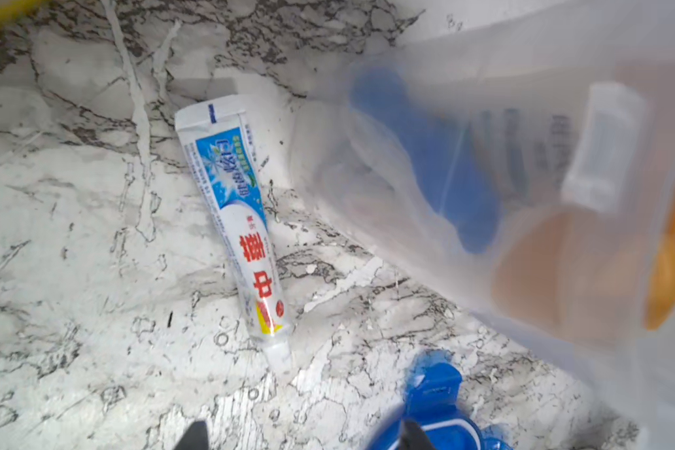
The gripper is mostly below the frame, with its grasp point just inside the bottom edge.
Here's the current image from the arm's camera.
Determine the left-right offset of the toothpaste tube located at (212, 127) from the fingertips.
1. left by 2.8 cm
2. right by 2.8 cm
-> 1
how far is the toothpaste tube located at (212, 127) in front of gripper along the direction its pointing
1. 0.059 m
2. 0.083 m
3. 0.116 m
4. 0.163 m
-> 2
